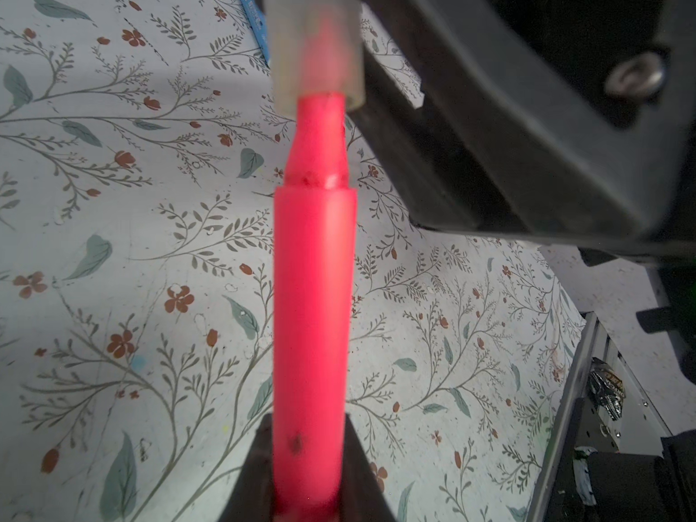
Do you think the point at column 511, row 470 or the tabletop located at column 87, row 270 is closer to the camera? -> The tabletop located at column 87, row 270
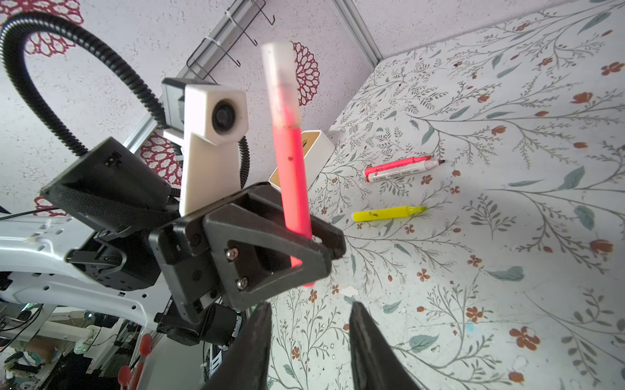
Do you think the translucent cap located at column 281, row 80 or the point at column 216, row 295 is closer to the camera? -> The translucent cap located at column 281, row 80
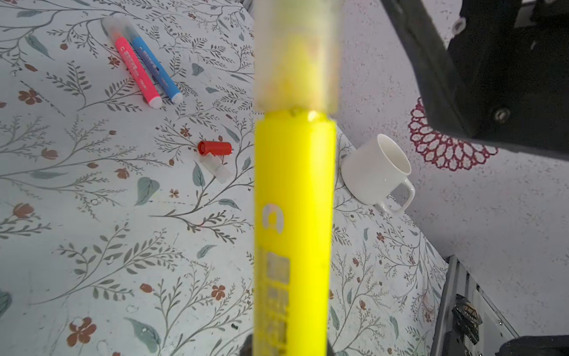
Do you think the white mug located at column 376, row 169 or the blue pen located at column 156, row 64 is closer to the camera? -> The blue pen
